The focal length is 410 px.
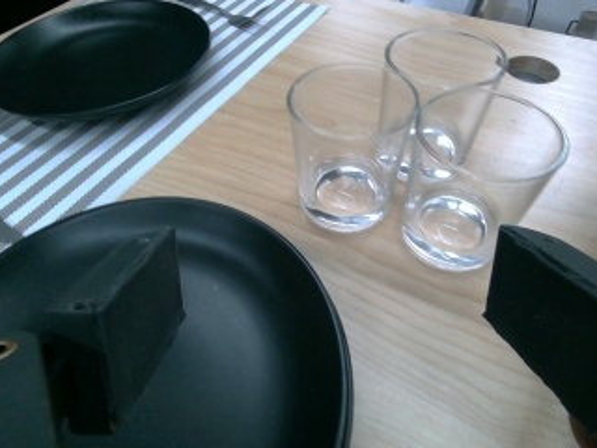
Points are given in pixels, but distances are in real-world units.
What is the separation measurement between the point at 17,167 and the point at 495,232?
354 millimetres

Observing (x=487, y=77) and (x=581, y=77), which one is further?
(x=581, y=77)

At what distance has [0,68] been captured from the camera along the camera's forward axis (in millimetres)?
382

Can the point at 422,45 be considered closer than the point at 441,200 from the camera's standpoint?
No

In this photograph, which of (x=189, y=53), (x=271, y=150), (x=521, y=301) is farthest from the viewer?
(x=189, y=53)

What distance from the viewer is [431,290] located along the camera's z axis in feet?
0.797

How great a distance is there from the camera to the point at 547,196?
28.5 cm

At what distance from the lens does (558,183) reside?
293 millimetres

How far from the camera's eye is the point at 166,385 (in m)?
0.207

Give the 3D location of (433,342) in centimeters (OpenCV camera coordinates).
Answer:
(7.5, 6.6, 22.3)

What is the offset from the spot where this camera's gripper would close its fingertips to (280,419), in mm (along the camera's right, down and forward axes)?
(-18, 83, 76)

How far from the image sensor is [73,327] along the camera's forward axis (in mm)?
64

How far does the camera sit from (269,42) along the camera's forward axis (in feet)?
1.433

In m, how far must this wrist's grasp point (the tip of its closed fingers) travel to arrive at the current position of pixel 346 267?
0.145

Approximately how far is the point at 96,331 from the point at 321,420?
132mm

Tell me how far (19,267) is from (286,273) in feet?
0.491

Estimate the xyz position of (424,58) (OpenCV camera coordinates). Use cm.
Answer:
(8.7, -11.3, 27.7)

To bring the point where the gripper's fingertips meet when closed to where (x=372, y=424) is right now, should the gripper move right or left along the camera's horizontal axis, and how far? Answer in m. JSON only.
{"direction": "right", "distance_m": 0.027}

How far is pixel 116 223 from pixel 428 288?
0.192 metres

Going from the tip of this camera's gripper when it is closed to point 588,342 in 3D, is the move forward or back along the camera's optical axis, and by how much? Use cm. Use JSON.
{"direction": "back", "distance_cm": 4.3}

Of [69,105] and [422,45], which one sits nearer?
[422,45]

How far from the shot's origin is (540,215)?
27.5cm

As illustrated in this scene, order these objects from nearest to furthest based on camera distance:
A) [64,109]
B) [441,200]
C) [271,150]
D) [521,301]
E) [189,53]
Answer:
1. [521,301]
2. [441,200]
3. [271,150]
4. [64,109]
5. [189,53]

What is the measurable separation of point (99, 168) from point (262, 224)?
16.9 cm

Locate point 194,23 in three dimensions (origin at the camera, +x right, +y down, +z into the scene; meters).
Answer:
(-0.106, -0.206, 0.415)

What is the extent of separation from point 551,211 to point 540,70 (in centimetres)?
18.6

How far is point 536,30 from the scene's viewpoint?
17.04 inches
